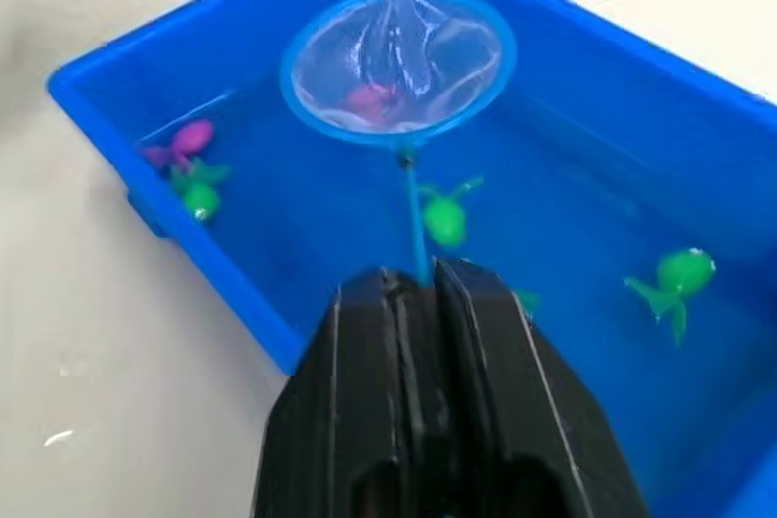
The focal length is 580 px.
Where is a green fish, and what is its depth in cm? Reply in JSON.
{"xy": [685, 272], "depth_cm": 22.1}
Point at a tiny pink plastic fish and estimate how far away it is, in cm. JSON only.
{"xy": [191, 137], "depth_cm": 29.1}
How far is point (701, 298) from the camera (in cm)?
22.9
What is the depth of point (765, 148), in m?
0.206
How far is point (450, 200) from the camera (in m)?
0.250
